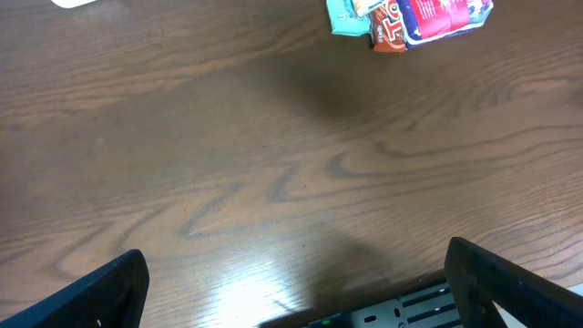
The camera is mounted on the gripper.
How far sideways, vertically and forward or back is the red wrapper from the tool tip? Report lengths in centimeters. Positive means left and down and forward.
[-14.0, -8.5, 41.2]

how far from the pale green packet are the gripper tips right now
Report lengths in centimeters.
44.1

